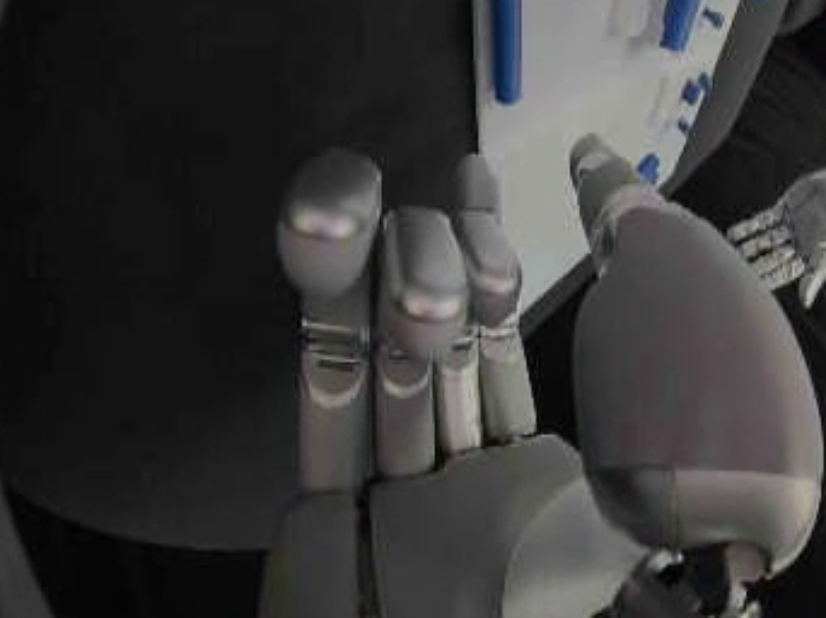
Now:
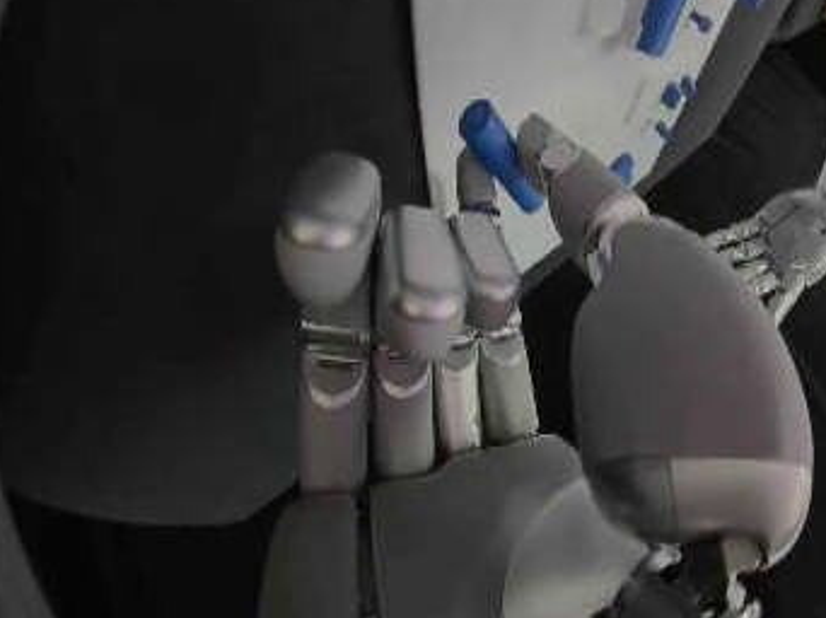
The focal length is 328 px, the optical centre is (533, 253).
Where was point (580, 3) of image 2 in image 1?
[609, 9]
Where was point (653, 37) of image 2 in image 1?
[674, 35]
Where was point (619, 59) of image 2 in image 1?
[644, 58]
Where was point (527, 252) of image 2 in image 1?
[565, 257]
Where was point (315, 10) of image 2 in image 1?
[388, 17]
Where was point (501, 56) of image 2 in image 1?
[544, 60]
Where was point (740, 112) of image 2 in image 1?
[754, 108]
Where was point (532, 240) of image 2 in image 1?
[569, 244]
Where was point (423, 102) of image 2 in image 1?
[480, 103]
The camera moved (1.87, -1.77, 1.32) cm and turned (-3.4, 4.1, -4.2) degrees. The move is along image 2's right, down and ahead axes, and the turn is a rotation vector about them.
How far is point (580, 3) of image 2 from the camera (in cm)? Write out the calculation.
In image 1: (609, 9)
Lens distortion: too large to triangulate
Depth ≈ 17.5 cm
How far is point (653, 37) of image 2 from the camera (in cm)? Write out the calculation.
In image 1: (674, 35)
Lens distortion: too large to triangulate
Depth ≈ 19.6 cm
